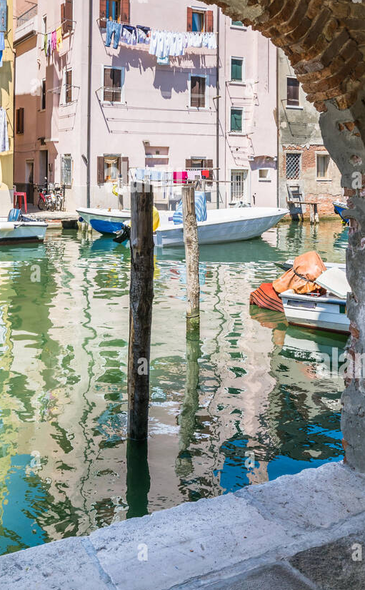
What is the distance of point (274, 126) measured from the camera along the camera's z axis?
2586 cm

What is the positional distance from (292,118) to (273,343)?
18845 millimetres

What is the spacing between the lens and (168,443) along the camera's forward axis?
6462 mm

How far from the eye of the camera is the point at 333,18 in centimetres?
342

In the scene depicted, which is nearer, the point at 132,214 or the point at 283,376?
the point at 132,214

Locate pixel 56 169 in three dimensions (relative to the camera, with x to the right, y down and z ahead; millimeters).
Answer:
(-5084, -5053, 24692)

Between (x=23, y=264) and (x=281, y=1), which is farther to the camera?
(x=23, y=264)

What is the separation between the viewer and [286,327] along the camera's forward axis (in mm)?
10464

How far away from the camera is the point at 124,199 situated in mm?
23402

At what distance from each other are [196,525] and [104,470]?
268 centimetres

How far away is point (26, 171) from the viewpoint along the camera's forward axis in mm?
28500

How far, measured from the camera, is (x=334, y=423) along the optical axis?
22.7ft

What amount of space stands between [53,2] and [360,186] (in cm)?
2432

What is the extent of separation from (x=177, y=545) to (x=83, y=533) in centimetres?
201

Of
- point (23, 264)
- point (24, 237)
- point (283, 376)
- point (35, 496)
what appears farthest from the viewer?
point (24, 237)

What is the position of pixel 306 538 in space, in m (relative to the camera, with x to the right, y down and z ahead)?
(0.59, 1.15, 3.23)

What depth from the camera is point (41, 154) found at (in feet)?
87.3

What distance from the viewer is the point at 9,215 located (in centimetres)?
1938

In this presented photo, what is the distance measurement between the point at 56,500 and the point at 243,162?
2167cm

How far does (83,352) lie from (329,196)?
67.4ft

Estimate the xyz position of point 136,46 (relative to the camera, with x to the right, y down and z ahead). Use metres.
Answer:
(-1.73, -9.36, 22.69)

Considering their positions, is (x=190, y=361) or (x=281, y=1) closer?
(x=281, y=1)

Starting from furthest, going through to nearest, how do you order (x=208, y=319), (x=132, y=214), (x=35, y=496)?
(x=208, y=319), (x=132, y=214), (x=35, y=496)
